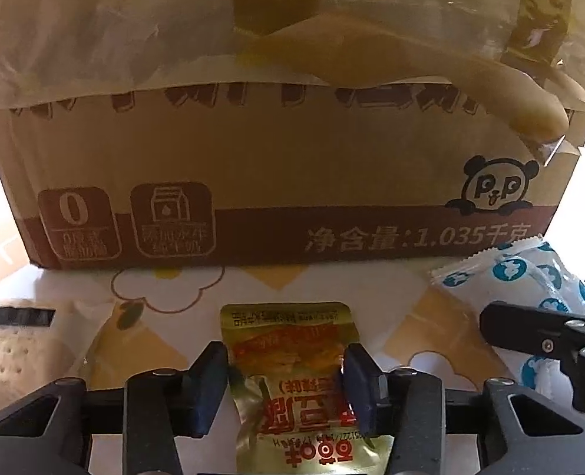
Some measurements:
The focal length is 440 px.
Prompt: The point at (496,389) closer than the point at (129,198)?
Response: Yes

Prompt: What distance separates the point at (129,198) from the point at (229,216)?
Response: Approximately 4.4 cm

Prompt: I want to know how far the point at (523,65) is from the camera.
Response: Approximately 15.6 cm

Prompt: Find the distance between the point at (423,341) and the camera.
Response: Approximately 18.7 cm

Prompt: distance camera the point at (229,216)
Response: Approximately 18.9 cm

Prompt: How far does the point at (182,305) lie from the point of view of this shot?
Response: Approximately 19.3 cm

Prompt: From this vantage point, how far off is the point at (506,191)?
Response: Approximately 20.2 cm

